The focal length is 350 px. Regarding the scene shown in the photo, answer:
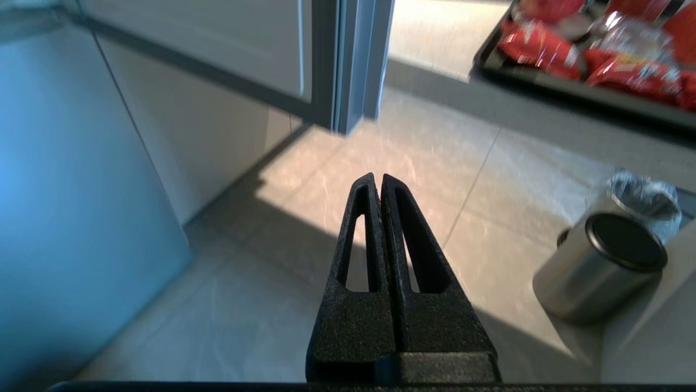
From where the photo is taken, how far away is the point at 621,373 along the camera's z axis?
976 mm

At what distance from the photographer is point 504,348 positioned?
1.04m

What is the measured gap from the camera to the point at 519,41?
1.215ft

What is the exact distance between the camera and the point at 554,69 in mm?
365

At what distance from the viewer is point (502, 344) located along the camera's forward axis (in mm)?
1042

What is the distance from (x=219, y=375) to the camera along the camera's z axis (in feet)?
2.97

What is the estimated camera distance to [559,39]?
0.38 meters

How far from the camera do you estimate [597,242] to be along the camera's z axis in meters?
0.98

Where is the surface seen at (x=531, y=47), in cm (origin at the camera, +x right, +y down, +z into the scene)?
(19.3, -16.4, 36.8)

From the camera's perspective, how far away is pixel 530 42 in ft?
1.21
